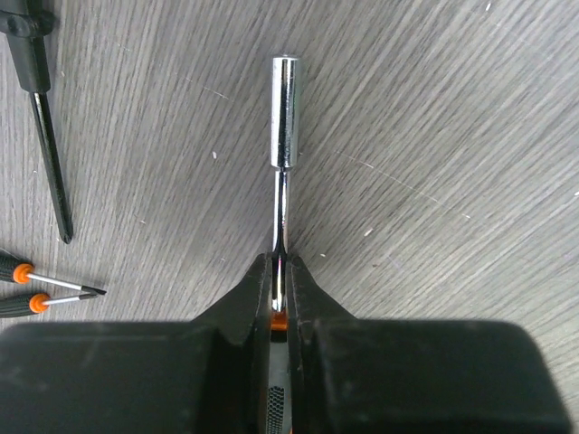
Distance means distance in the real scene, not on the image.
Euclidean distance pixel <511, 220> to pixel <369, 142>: 5.4 centimeters
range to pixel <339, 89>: 10.9 centimeters
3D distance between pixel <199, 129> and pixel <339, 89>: 5.2 centimeters
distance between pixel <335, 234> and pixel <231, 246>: 4.6 centimeters
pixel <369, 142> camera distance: 11.5 centimeters
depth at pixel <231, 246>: 15.5 centimeters
